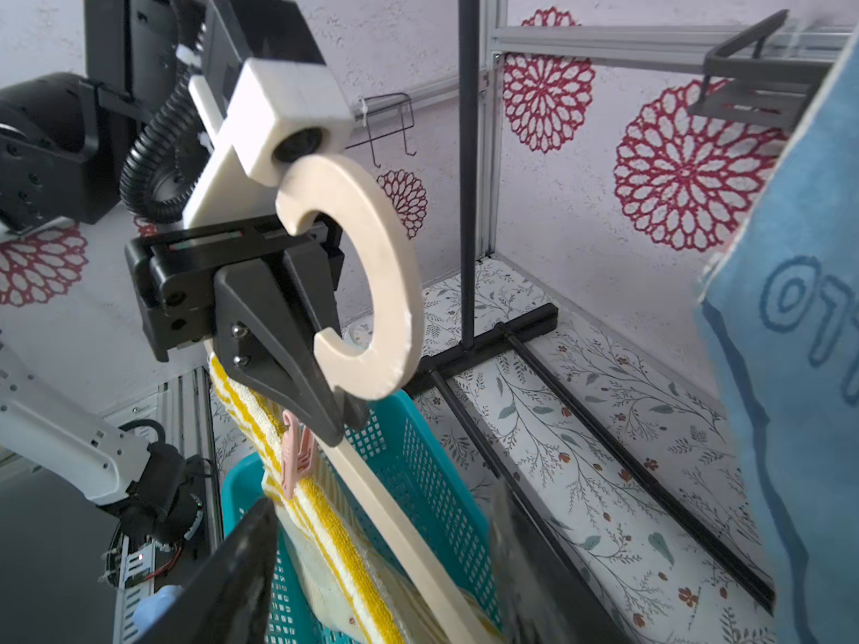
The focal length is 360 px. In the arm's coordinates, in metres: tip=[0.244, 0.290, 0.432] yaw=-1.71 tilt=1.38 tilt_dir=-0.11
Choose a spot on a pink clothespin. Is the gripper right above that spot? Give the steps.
Pink clothespin: pixel (297, 441)
Where the gripper would land: below the picture
Error right in the picture ≈ -0.067 m
Error up in the picture ≈ 0.083 m
Picture right, in the arm's axes = (cos(yaw), sin(yaw)) = (cos(-1.71), sin(-1.71)) = (-0.139, -0.990)
Picture up, in the arm's axes = (-sin(yaw), cos(yaw)) = (0.990, -0.139)
Move = error right × picture right + error up × picture up = -0.067 × (-0.139, -0.990) + 0.083 × (0.990, -0.139) = (0.091, 0.055) m
Target = tip + move = (0.244, 0.290) + (0.091, 0.055) = (0.335, 0.345) m
Distance to move = √(0.091² + 0.055²) = 0.106 m
Lined up (within 0.02 m)? 0.106 ≥ 0.02, so no
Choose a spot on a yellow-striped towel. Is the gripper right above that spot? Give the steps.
Yellow-striped towel: pixel (321, 504)
Where the gripper would land: below the picture
Error right in the picture ≈ -0.055 m
Error up in the picture ≈ 0.060 m
Picture right, in the arm's axes = (cos(yaw), sin(yaw)) = (cos(-1.71), sin(-1.71)) = (-0.139, -0.990)
Picture up, in the arm's axes = (-sin(yaw), cos(yaw)) = (0.990, -0.139)
Move = error right × picture right + error up × picture up = -0.055 × (-0.139, -0.990) + 0.060 × (0.990, -0.139) = (0.067, 0.046) m
Target = tip + move = (0.244, 0.290) + (0.067, 0.046) = (0.311, 0.336) m
Distance to move = √(0.067² + 0.046²) = 0.081 m
Lined up (within 0.02 m)? 0.081 ≥ 0.02, so no
